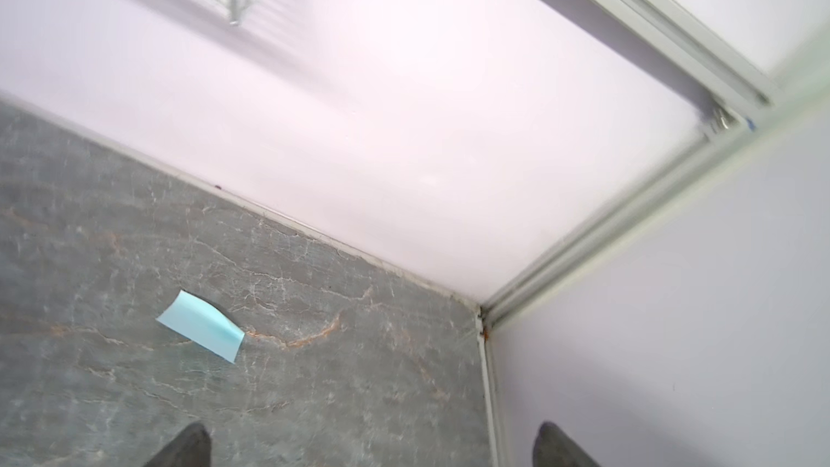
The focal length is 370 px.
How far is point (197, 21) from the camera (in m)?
0.358
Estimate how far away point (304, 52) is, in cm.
36.6
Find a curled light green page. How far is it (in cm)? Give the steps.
Position in the image: (192, 316)
Opposite edges: (170, 305), (240, 344)
Apparent size = sqrt((240 - 170)^2 + (344 - 305)^2) = 80 px
True size ≈ 8.0 cm
Depth = focal length * true size / apparent size = 370 * 8.0 / 80 = 37.0 cm
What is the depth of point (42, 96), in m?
0.422
